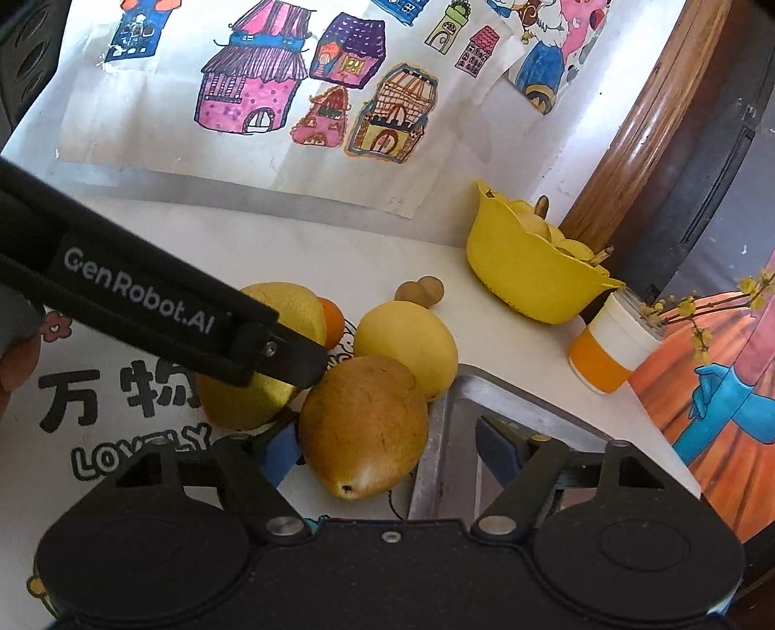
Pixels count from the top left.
Input: Left or right: which way does the yellow bowl at pixel (539, 281) travel to reach the brown round fruit at pixel (364, 418) in this shot?
Output: left
Input: If the robot picked up the brown round fruit at pixel (364, 418) and carried it over to the yellow bowl at pixel (539, 281), would it move up or down in the image?
Output: up
Input: Looking at the gripper camera image, is the brown round fruit at pixel (364, 418) narrower than 0.02 metres? Reply YES or NO.
Output: NO
Input: Tell me whether the brown round fruit at pixel (364, 418) has to head closer to the camera or farther from the camera to reach the yellow bowl at pixel (539, 281).
Output: farther
